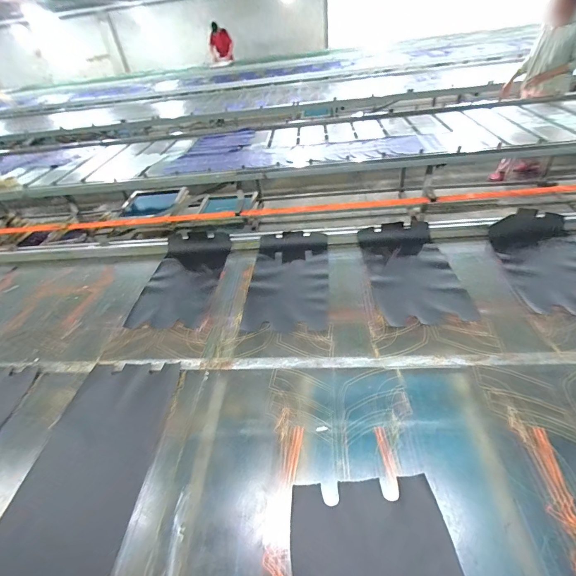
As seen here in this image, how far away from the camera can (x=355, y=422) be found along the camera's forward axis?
84.0 centimetres

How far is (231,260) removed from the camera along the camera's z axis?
56.85 inches

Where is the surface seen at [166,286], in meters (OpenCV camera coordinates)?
(-0.493, -0.006, 1.330)

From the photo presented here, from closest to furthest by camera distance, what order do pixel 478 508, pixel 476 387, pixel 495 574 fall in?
pixel 495 574
pixel 478 508
pixel 476 387

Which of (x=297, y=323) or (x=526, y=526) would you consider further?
(x=297, y=323)

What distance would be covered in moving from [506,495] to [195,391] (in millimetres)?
791

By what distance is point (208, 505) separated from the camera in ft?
2.423

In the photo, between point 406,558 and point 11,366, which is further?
point 11,366

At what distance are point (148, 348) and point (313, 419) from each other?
0.598m

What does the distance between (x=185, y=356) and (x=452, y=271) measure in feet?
3.369

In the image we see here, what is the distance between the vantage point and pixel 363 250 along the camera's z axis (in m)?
1.426

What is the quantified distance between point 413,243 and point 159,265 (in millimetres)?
1125

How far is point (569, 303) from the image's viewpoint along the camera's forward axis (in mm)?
1087

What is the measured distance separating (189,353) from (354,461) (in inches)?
23.35

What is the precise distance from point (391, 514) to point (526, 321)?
2.443 ft

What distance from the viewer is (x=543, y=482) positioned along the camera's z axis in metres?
0.706

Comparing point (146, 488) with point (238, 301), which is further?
point (238, 301)

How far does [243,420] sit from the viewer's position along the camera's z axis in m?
0.880

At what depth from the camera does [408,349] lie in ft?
3.308

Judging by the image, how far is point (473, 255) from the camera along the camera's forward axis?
4.386ft

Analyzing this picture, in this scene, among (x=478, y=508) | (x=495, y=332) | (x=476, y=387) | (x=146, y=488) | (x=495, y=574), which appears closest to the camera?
(x=495, y=574)

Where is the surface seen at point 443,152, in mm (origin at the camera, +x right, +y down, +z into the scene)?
(1030, -898, 2177)

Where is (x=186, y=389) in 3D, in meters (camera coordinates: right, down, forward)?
(-0.298, 0.298, 0.963)
